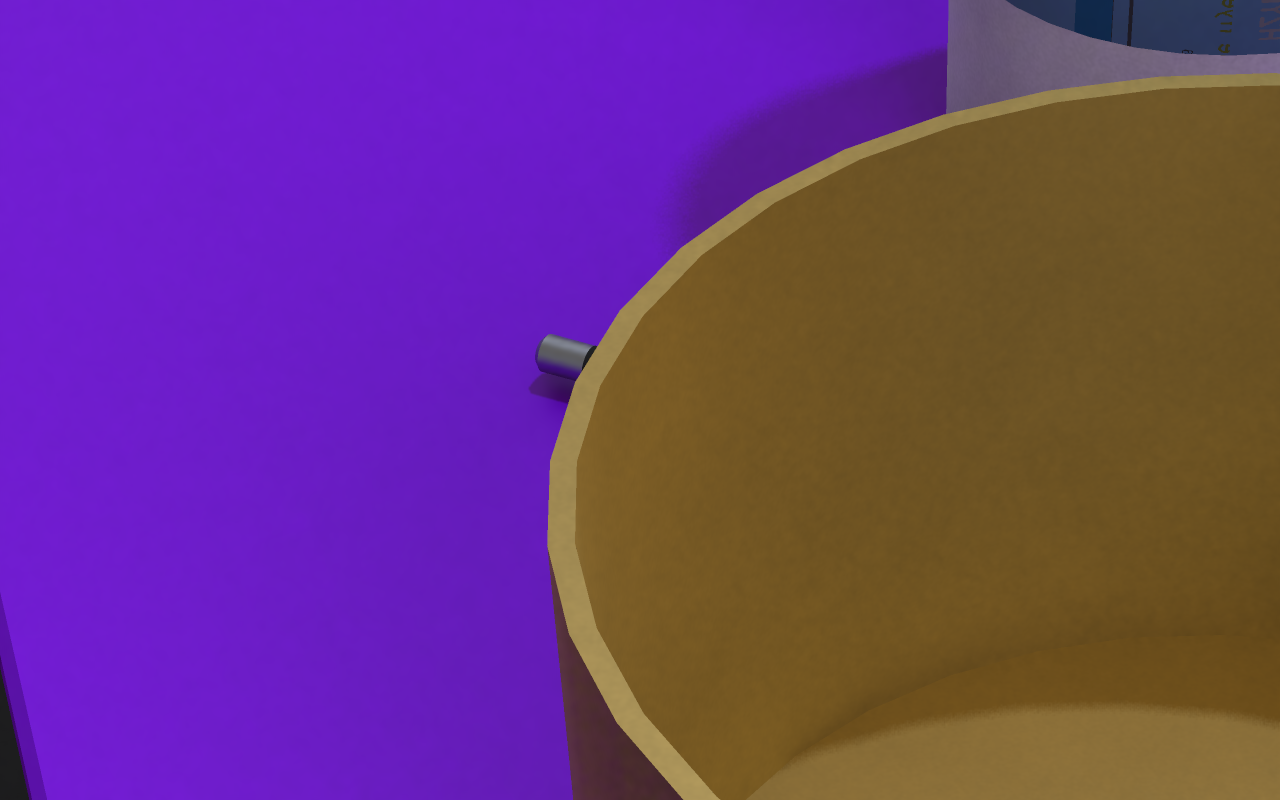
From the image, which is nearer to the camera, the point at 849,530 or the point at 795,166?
the point at 849,530

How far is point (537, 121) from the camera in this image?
0.608 metres

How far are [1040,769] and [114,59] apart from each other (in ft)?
0.841

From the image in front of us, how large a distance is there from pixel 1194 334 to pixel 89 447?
0.183m

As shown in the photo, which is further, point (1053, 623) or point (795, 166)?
point (795, 166)

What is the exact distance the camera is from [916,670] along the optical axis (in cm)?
47.3

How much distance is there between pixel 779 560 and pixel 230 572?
104 mm

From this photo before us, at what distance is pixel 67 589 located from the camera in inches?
19.93

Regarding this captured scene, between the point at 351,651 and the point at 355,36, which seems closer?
the point at 351,651

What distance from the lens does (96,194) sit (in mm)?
594

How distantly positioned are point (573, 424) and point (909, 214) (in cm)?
7.1

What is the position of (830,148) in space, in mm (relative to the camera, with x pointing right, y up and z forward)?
(34, 45, 597)

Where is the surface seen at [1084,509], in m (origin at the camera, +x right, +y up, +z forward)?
(0.062, -0.015, 0.468)

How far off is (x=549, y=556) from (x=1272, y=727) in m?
0.148

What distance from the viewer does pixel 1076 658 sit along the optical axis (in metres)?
0.480

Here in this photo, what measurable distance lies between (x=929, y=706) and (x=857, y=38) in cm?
19.1

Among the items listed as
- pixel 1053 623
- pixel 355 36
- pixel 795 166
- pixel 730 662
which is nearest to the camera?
pixel 730 662

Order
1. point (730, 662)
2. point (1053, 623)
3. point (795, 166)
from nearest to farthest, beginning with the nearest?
point (730, 662) < point (1053, 623) < point (795, 166)

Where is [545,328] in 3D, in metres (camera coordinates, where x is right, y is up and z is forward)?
(-0.016, 0.012, 0.556)

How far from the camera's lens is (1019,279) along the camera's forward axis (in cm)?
44.2

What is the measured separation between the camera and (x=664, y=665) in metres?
0.424

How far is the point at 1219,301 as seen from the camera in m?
0.449

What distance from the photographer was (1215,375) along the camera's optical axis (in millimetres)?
456
